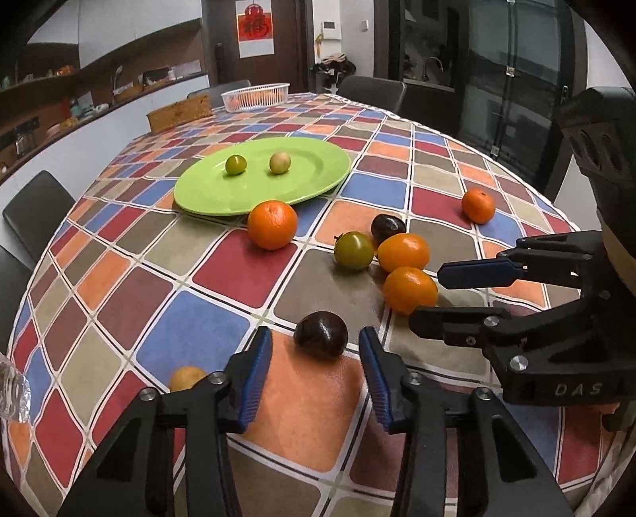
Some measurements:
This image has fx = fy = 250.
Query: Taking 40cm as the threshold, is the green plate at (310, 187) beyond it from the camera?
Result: Nope.
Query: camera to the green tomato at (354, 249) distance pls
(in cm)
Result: 16.7cm.
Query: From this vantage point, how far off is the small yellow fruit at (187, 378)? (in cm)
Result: 10.5cm.
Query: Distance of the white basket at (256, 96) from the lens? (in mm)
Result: 691mm.
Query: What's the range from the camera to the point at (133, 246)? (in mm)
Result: 215mm.
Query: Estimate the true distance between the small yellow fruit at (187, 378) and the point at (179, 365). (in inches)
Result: 1.3in.
